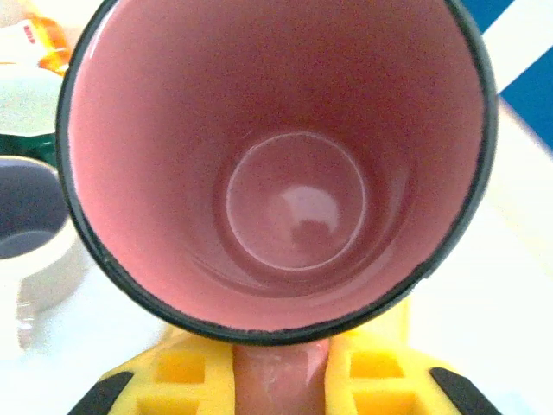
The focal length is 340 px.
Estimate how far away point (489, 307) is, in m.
0.523
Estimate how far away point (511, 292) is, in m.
0.561
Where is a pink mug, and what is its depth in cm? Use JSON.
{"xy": [275, 163], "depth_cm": 13.7}
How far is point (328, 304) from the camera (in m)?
0.061
